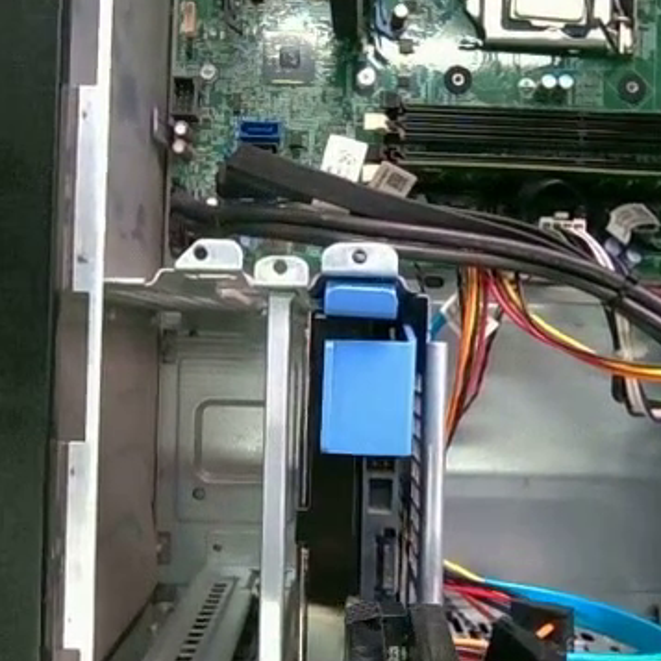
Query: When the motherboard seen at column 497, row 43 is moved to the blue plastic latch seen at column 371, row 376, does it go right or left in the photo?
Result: left
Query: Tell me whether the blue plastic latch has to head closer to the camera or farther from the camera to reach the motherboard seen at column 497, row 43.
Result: farther
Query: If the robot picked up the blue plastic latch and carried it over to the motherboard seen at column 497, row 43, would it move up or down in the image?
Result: up
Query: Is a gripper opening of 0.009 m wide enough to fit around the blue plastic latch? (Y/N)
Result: N
